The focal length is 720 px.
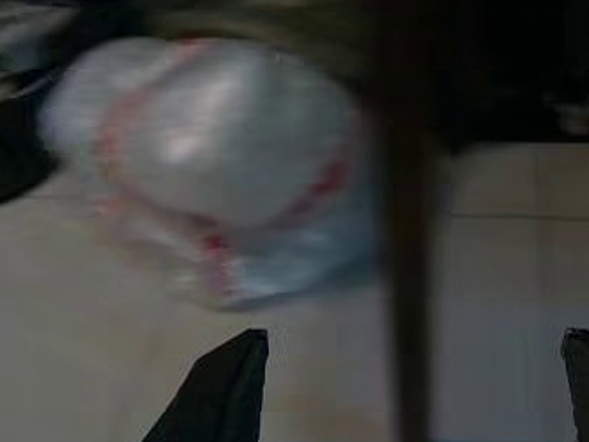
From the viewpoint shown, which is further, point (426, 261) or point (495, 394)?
point (495, 394)

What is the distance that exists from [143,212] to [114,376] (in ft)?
0.722

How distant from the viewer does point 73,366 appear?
0.963 meters

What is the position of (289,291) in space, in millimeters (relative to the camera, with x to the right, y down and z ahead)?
(-6, 95, 979)

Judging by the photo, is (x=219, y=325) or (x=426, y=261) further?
(x=219, y=325)

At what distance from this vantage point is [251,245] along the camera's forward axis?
0.959m

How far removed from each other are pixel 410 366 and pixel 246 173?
0.349 meters

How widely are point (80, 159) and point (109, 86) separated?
10.8 cm

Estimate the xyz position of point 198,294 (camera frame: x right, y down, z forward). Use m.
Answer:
(-0.129, 0.101, 0.998)

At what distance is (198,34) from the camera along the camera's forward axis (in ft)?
3.424

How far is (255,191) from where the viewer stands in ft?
2.992

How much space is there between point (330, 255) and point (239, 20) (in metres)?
0.342

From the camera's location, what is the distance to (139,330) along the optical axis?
0.989m

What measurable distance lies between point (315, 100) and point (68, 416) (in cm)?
50.2

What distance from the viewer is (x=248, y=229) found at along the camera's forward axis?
94.2cm

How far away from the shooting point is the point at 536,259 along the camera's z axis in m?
0.979

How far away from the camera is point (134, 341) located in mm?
977

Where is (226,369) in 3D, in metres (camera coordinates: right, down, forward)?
(-0.009, 0.020, 0.097)

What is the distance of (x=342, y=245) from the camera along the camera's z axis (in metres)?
0.982

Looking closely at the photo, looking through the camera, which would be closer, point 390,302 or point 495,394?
point 390,302

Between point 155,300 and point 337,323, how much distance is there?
26.0 centimetres
